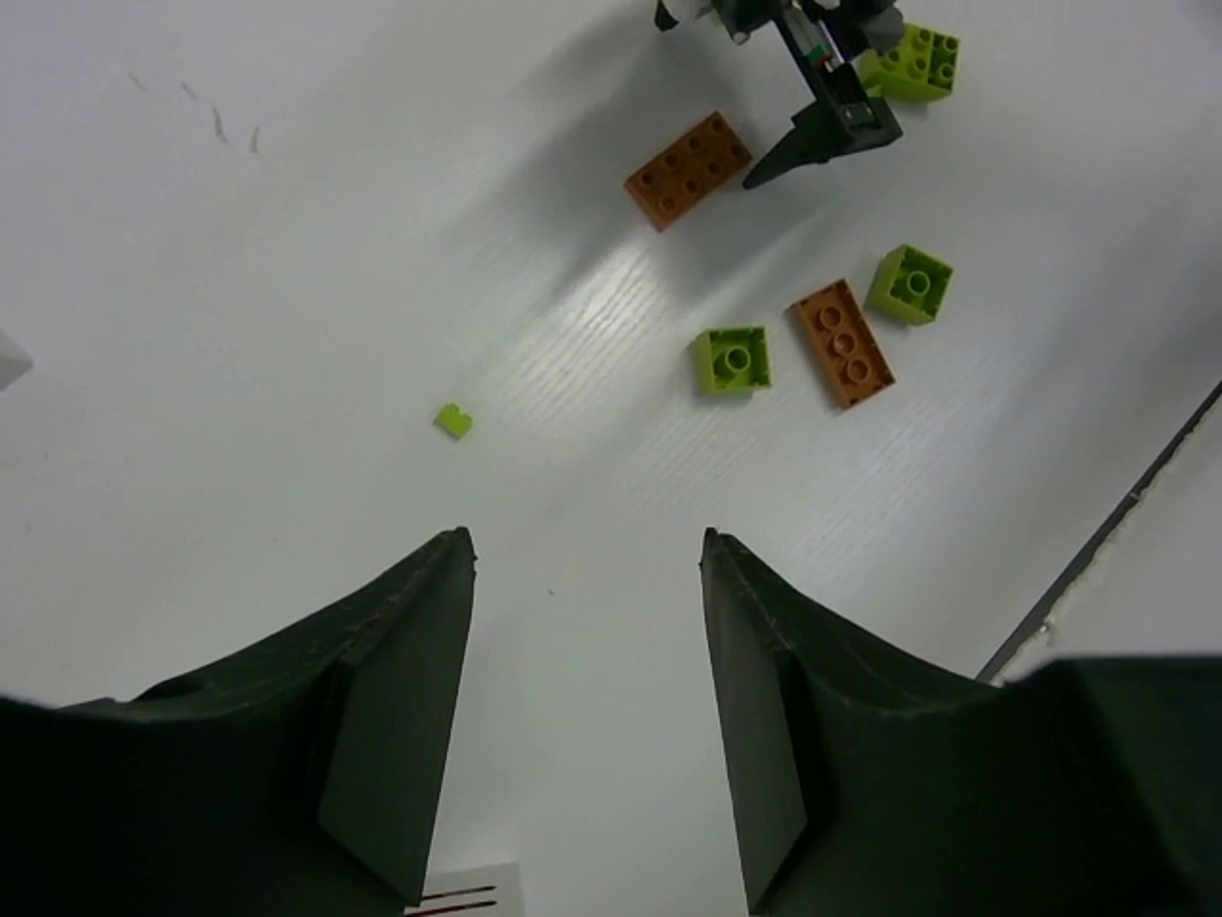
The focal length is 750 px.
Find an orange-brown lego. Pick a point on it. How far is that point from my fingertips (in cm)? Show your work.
Where the fingertips would meet: pixel (584, 552), depth ≈ 14.9 cm
Orange-brown lego: pixel (701, 161), depth ≈ 39.0 cm
Ahead = object depth − fingertip depth = 39.0 − 14.9 = 24.1 cm
Right of the fingertips ≈ 5.0 cm
Down from the fingertips ≈ -17.4 cm
Distance = √(ahead² + right² + down²) = √(24.1² + 5.0² + (-17.4)²) = 30.1 cm
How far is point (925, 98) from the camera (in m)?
0.414
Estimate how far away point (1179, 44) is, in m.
0.455
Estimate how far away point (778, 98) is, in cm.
40.6
